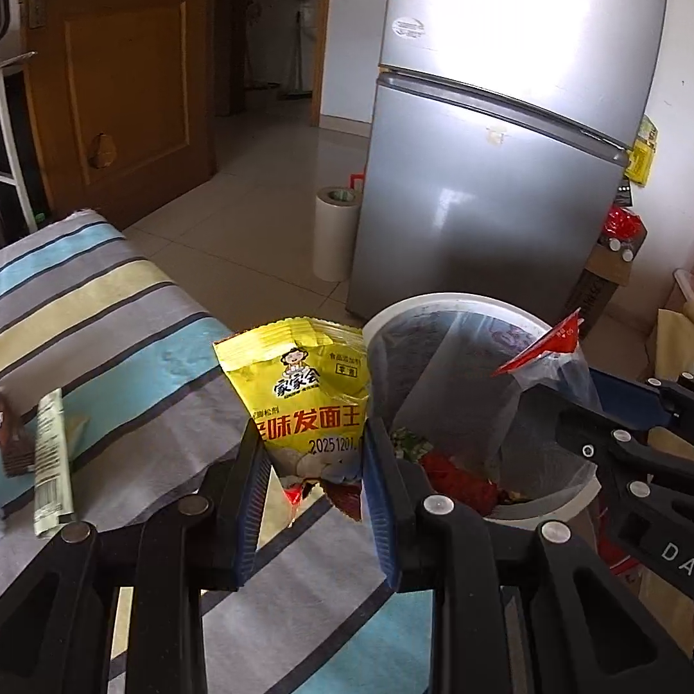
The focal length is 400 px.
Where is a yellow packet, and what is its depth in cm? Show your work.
Location: (298, 375)
Edges: (254, 420), (368, 385)
Apparent size = sqrt((368 - 254)^2 + (420 - 385)^2) = 119 px
Actual size: about 3.6 cm
Distance = focal length * actual size / apparent size = 400 * 3.6 / 119 = 12.1 cm
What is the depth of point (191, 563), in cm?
6.4
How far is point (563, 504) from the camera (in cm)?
22.2
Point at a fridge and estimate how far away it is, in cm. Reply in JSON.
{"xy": [531, 189], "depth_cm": 59.8}
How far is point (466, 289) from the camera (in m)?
0.80
